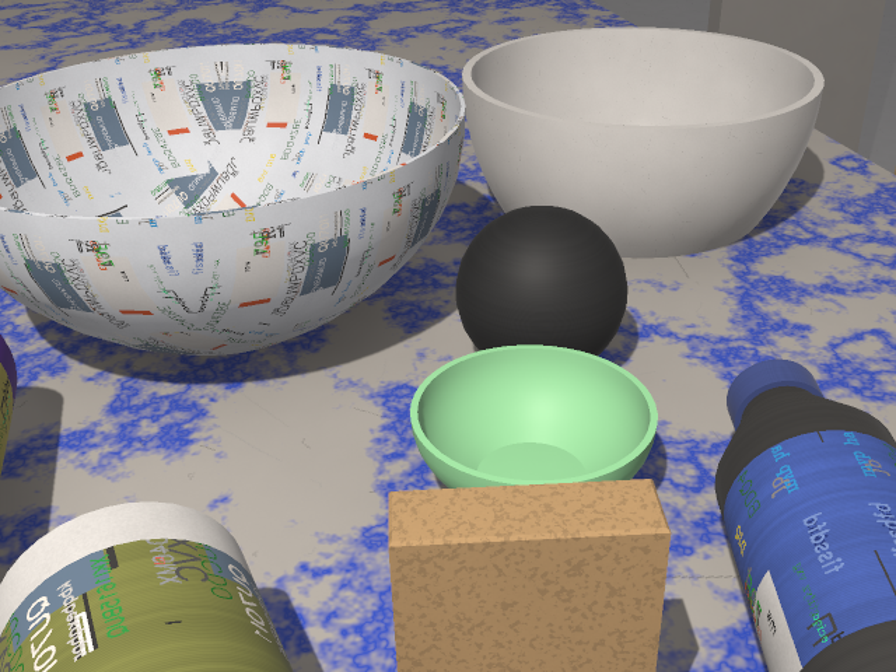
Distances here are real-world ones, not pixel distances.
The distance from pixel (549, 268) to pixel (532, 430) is 6 centimeters.
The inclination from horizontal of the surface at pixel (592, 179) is 79 deg.
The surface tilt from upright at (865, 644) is 57 deg.
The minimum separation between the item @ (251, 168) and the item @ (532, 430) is 5 centimeters.
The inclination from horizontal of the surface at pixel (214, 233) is 88 deg.
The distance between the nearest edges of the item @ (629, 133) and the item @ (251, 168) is 3 centimeters.
